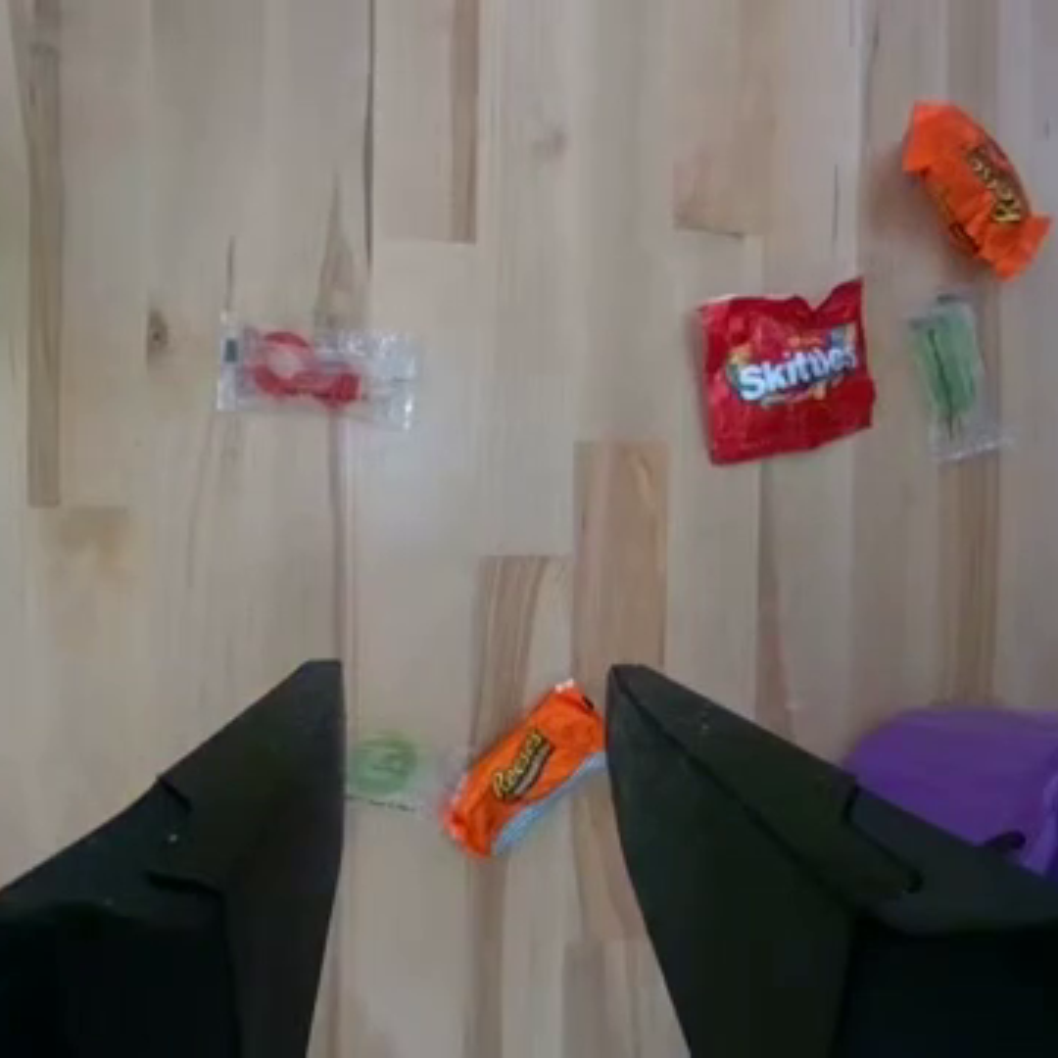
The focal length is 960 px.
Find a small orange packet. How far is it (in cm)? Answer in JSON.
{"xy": [956, 160], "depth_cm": 40.9}
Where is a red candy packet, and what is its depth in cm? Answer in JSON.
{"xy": [780, 351], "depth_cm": 40.2}
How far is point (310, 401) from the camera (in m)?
0.380
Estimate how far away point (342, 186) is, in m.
0.380
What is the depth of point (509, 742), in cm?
38.7
